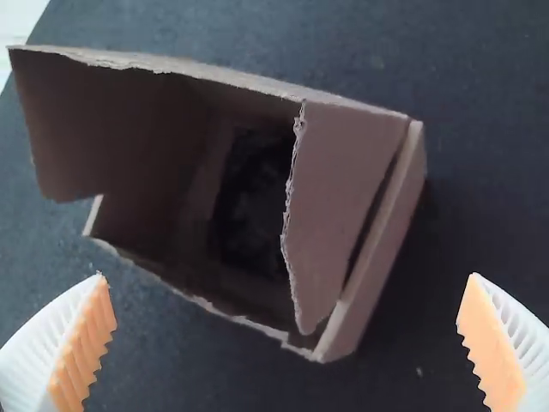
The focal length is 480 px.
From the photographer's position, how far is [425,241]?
300 mm

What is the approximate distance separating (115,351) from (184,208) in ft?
0.444

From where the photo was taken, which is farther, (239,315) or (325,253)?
(239,315)

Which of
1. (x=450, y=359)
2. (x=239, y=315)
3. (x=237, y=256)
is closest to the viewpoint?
(x=239, y=315)

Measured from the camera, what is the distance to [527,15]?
11.76 inches

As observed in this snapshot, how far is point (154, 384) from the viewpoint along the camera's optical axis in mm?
341

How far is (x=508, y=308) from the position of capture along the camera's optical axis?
111 mm

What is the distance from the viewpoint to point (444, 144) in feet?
1.008

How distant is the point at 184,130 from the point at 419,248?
0.608 ft

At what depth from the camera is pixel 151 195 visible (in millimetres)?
326

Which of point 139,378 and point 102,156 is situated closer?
point 102,156

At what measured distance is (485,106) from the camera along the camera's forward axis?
0.988 ft

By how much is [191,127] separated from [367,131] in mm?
193

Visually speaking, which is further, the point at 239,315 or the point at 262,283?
the point at 262,283

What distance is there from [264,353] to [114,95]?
198 millimetres

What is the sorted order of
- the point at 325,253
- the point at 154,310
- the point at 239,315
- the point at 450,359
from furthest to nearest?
the point at 154,310
the point at 450,359
the point at 239,315
the point at 325,253

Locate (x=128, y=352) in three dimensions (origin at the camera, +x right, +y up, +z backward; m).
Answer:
(-0.125, -0.111, -0.355)

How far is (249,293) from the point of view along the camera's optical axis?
12.70 inches

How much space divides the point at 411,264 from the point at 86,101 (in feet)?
0.739

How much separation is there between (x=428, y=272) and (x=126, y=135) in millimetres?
213

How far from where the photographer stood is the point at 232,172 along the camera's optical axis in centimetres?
32.4

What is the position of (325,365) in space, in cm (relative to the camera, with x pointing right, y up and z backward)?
(3.0, -10.0, -30.4)

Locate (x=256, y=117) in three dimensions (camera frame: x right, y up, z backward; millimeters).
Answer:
(-17, 68, -321)
